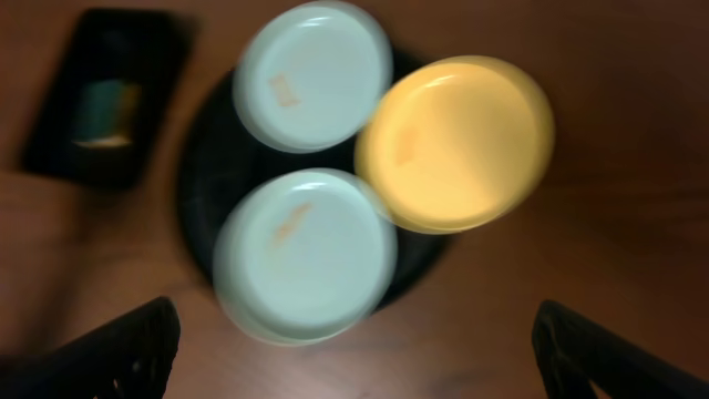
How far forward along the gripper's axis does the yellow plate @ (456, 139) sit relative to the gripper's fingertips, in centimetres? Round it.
30 cm ahead.
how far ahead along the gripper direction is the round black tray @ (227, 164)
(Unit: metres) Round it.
That'd be 0.36 m.
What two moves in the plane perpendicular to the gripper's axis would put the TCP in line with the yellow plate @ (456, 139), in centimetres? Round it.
The alignment correction needed for the yellow plate @ (456, 139) in the gripper's frame is 11 cm to the right and 3 cm down.
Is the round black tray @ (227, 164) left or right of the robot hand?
Left, that's it.
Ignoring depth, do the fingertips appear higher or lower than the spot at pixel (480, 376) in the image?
In the image, the fingertips appear higher than the spot at pixel (480, 376).
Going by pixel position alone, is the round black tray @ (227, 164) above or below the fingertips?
In the picture, the round black tray @ (227, 164) is above the fingertips.
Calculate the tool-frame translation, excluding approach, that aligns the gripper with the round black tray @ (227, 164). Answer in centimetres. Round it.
It's 16 cm to the left and 8 cm down.
